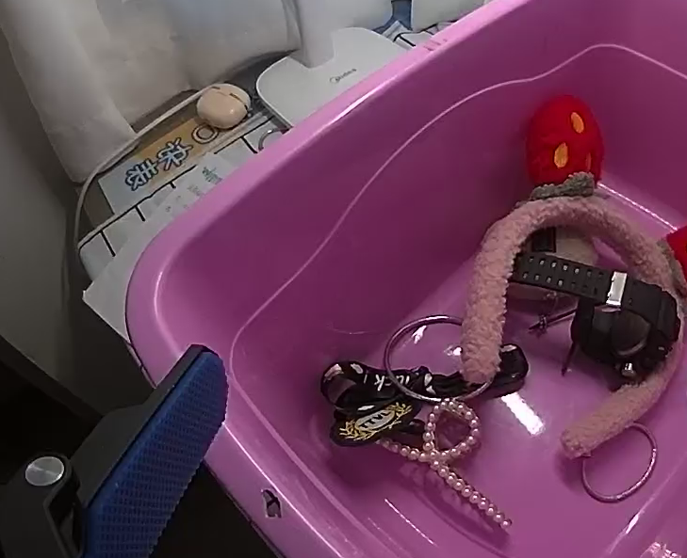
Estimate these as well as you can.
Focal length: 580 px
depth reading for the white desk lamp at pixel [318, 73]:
20.7 inches
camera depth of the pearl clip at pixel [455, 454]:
12.5 inches
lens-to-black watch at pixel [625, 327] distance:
12.6 inches
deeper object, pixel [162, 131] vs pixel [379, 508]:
Pixel [162, 131]
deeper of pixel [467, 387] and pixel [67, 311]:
Pixel [67, 311]
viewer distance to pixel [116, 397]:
32.9 inches
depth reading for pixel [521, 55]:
12.0 inches
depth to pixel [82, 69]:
17.2 inches
